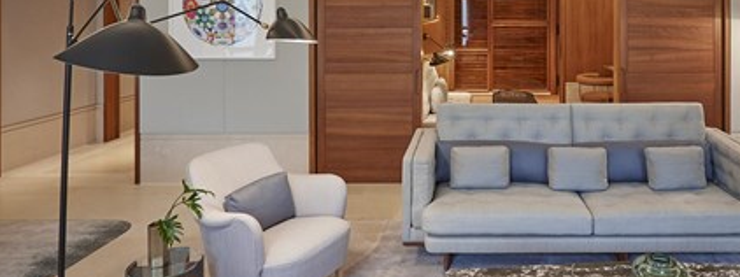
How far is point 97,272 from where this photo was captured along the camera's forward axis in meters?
4.46

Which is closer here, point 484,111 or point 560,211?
point 560,211

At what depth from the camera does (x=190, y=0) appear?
6.90 meters

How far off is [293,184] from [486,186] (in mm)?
1200

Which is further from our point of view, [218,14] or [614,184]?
[218,14]

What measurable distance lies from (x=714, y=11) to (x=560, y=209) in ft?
11.4

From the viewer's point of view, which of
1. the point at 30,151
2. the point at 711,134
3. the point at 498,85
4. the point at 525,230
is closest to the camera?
the point at 525,230

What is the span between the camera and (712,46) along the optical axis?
6.60 metres

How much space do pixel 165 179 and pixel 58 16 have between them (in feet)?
9.90

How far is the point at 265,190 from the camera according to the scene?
3961 mm

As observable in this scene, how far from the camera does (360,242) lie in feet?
16.2

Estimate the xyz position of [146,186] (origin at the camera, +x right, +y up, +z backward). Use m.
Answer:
(-2.01, -0.43, -7.05)

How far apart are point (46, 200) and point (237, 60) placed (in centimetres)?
196

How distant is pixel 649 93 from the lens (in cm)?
673

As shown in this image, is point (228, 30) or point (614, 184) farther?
point (228, 30)

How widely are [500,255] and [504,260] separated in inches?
3.1

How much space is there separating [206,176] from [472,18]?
9.40m

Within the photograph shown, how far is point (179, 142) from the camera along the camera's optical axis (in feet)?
23.2

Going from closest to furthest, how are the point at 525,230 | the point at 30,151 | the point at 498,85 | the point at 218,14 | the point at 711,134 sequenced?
the point at 525,230 < the point at 711,134 < the point at 218,14 < the point at 30,151 < the point at 498,85

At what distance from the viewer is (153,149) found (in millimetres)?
7108

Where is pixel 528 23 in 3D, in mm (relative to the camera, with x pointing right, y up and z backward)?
(2636, 1908, -12509)

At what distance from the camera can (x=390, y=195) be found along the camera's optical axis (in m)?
6.49

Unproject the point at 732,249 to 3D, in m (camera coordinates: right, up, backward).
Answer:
(1.99, -0.61, -4.07)
